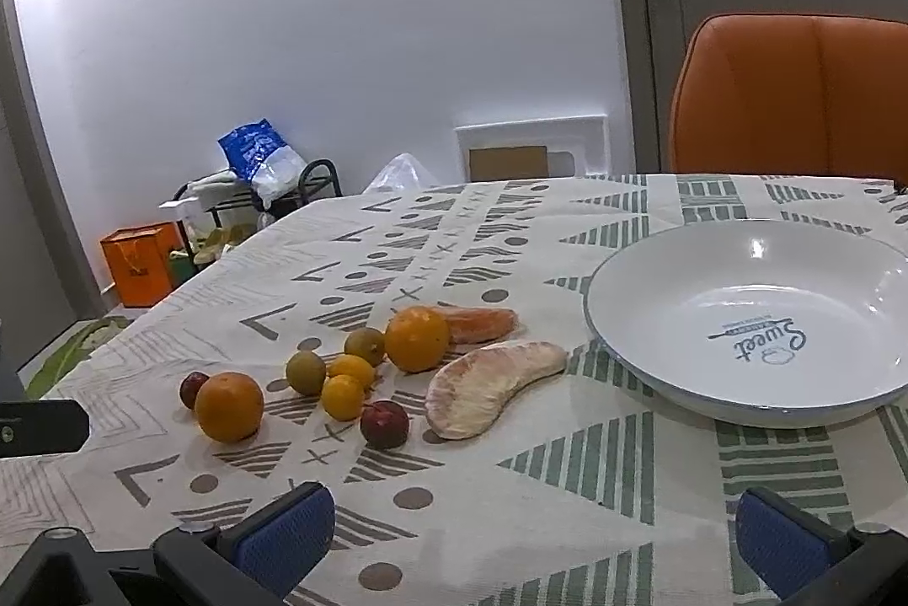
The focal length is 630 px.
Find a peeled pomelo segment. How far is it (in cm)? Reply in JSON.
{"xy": [489, 385], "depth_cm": 33.4}
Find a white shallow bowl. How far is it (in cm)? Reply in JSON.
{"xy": [767, 322], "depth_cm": 36.2}
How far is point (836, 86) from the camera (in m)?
0.772
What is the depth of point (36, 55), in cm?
189.8
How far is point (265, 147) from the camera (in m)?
1.945
